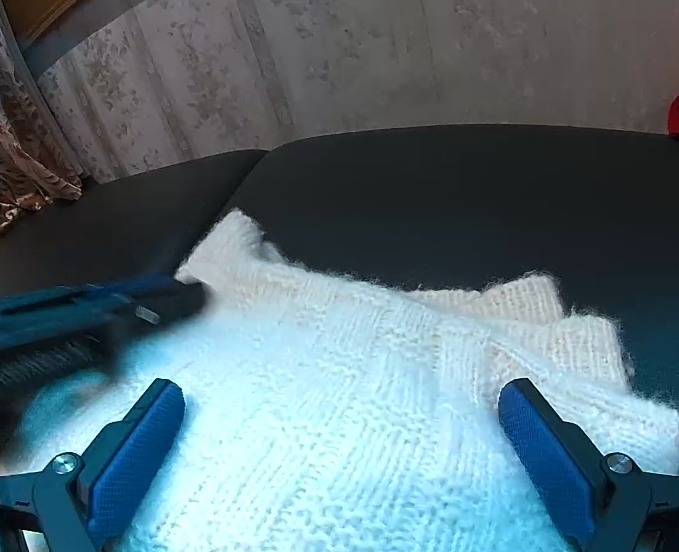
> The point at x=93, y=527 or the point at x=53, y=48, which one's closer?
The point at x=93, y=527.
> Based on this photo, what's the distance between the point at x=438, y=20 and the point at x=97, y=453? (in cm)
Approximately 40.1 centimeters.
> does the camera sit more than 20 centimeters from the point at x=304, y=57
Yes.
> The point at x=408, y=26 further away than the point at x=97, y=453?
Yes.
